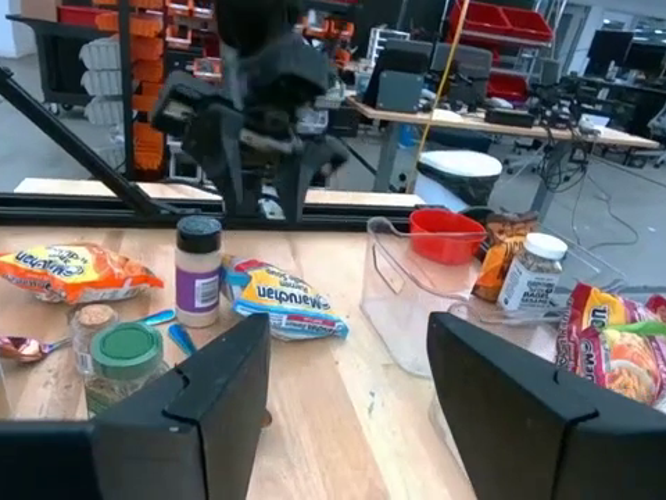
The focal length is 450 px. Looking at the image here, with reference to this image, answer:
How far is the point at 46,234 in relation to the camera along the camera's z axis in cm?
57.9

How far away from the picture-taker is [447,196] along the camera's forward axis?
6.948 ft

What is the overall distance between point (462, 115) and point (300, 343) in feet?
7.670

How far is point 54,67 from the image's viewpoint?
328.6cm

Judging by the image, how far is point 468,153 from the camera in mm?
2424

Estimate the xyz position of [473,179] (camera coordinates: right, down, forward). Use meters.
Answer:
(0.644, -0.323, 2.102)

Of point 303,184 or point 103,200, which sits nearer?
point 303,184

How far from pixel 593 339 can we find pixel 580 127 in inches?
104.36

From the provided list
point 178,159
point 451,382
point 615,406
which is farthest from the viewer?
point 178,159

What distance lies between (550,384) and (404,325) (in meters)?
0.404

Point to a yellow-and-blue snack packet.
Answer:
(289, 303)

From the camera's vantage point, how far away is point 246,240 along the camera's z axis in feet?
2.157

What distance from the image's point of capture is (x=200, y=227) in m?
0.437

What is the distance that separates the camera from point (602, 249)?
3038 mm

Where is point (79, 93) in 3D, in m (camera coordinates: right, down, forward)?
(-1.998, -1.232, 3.378)

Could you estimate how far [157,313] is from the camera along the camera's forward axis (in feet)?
1.554

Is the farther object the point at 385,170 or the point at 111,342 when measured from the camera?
the point at 385,170

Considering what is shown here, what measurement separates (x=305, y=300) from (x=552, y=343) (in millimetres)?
310
